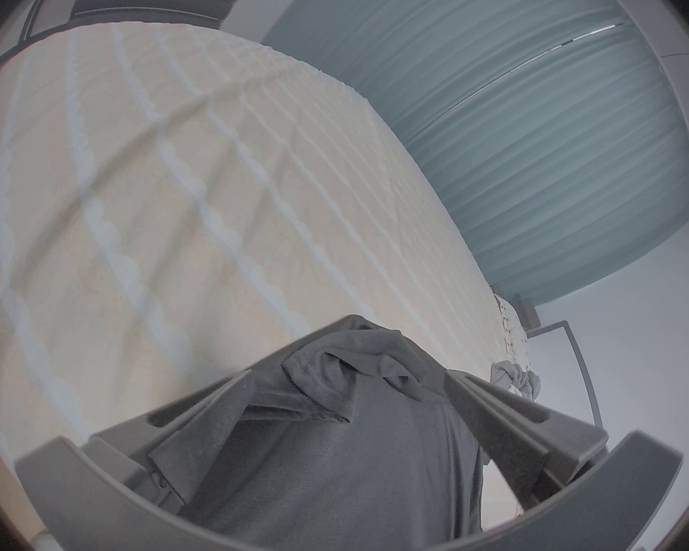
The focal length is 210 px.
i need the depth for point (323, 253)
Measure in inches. ~8.6in
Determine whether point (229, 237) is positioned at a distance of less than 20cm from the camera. yep
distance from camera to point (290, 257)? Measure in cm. ~18.7cm
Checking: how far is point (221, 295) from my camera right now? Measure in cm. ~13.1cm
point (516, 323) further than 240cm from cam nope
